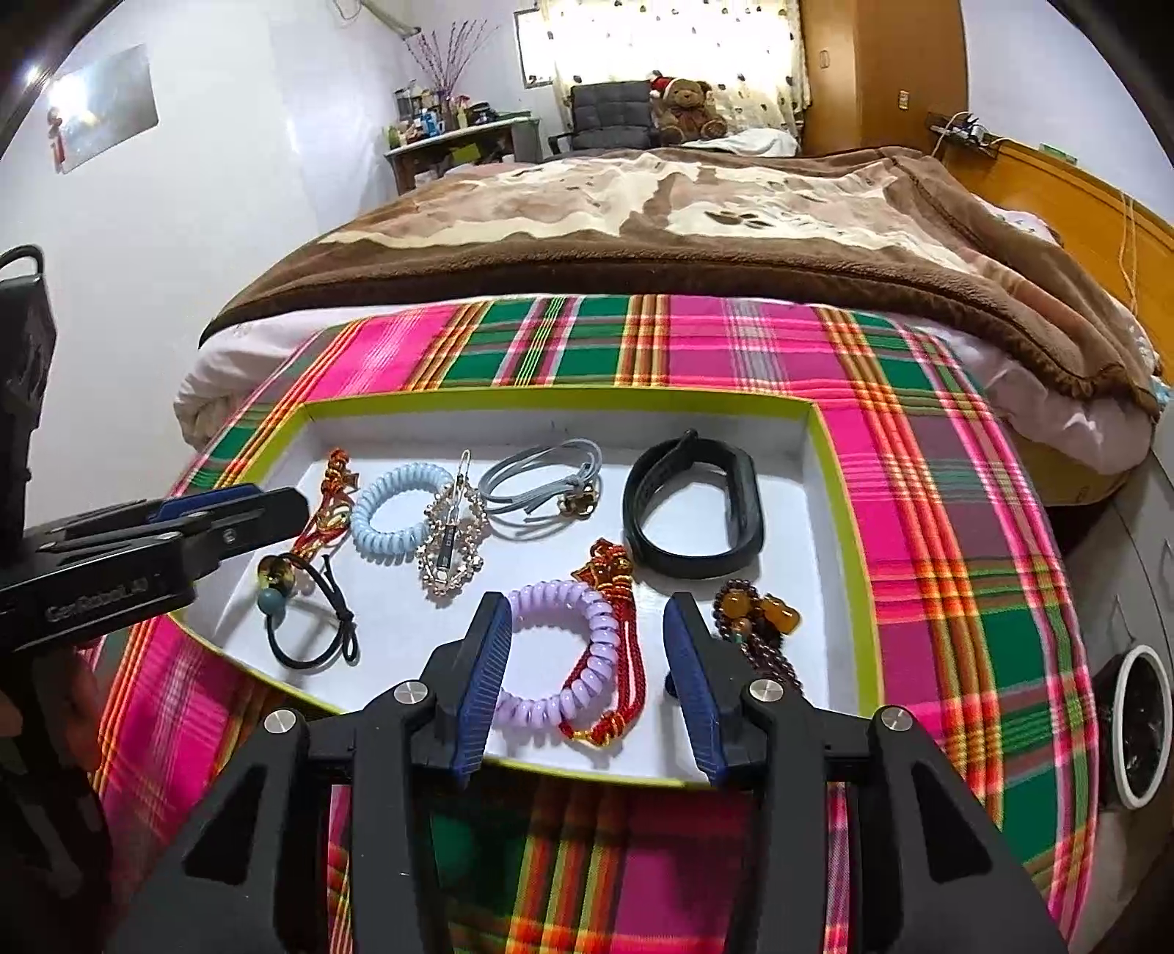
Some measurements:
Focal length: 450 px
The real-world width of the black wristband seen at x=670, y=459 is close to 5.2 cm.
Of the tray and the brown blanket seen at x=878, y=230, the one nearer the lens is the tray.
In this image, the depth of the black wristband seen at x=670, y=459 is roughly 18.5 cm.
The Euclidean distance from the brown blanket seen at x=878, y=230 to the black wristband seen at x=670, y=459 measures 94.6 cm.
